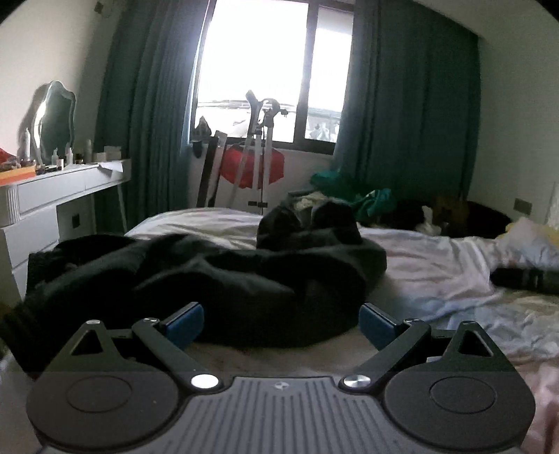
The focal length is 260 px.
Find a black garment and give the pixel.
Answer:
(217, 279)

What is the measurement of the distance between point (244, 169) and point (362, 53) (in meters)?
1.277

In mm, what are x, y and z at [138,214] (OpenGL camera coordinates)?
(-1144, 238, -1836)

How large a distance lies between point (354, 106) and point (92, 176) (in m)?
1.793

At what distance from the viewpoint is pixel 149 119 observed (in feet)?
5.403

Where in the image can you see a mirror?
[56,122]

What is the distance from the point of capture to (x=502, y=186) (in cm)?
144.3

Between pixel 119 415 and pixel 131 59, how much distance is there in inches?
95.02

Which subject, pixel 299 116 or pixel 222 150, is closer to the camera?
pixel 222 150

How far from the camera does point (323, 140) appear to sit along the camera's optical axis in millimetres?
1975

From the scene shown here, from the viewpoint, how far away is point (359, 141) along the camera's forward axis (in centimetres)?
176.6

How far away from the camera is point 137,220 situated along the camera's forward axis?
1.837 meters

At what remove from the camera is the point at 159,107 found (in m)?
1.623

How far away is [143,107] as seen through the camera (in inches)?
63.52

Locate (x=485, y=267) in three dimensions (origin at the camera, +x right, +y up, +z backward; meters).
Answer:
(0.631, -0.073, -0.651)

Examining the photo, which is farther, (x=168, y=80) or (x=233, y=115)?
(x=233, y=115)

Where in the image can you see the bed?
(437, 265)

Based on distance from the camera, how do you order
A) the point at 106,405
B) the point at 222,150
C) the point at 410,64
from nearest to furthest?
the point at 106,405, the point at 222,150, the point at 410,64

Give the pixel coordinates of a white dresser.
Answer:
[45, 203]

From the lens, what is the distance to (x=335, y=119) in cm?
193.2

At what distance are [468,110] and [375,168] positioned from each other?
3.480ft
